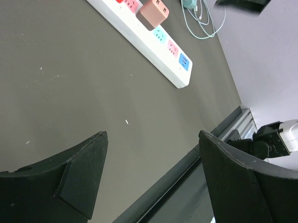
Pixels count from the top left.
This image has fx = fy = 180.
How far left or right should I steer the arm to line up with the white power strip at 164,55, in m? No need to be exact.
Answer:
right: 0.02m
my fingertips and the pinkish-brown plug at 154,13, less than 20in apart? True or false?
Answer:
true
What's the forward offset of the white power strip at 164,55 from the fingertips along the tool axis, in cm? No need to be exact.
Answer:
24cm
